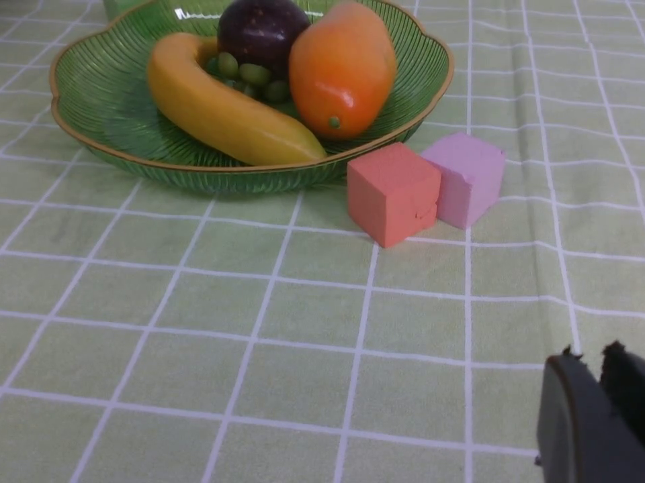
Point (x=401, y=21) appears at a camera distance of 44 cm.
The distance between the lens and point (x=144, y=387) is 26 cm.
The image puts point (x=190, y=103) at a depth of 36 cm.
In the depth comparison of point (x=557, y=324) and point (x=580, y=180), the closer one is point (x=557, y=324).
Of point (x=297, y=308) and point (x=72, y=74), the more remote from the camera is point (x=72, y=74).
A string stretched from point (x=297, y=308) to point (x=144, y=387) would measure 7 cm.
